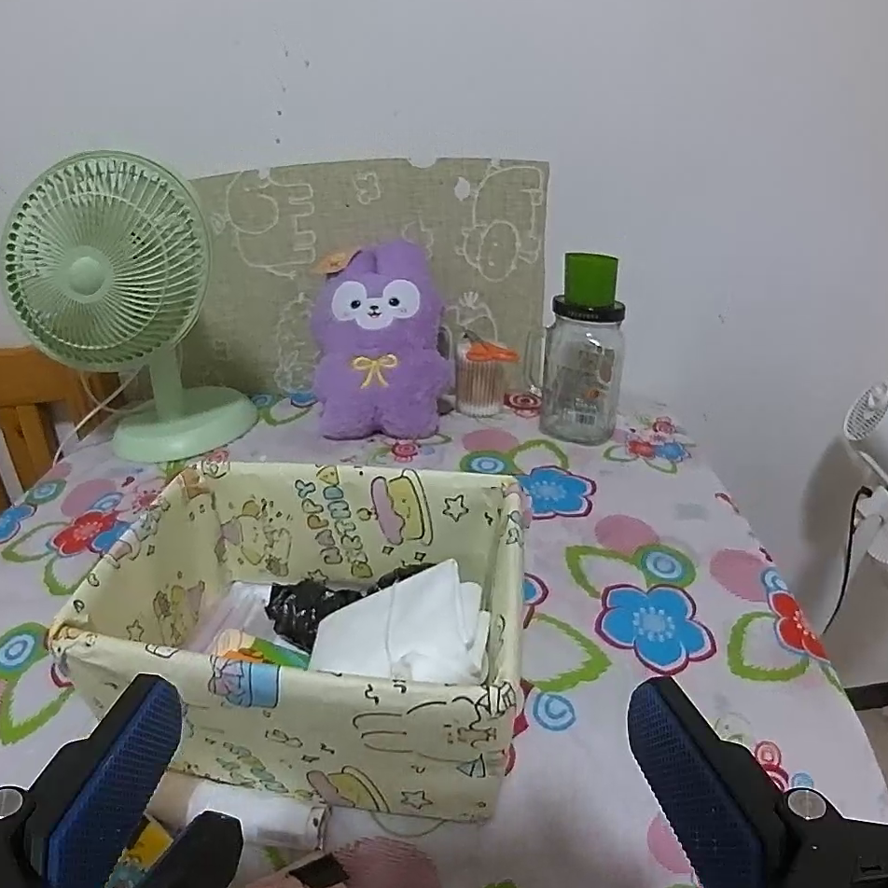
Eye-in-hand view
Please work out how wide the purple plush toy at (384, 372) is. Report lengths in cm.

12.1 centimetres

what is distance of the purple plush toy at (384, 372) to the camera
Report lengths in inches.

21.3 inches

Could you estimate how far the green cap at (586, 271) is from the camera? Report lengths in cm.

47.1 centimetres

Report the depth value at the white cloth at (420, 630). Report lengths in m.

0.227 metres

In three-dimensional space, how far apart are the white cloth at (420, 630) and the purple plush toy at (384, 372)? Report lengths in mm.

366 millimetres

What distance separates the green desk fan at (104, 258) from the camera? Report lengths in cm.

40.1 centimetres

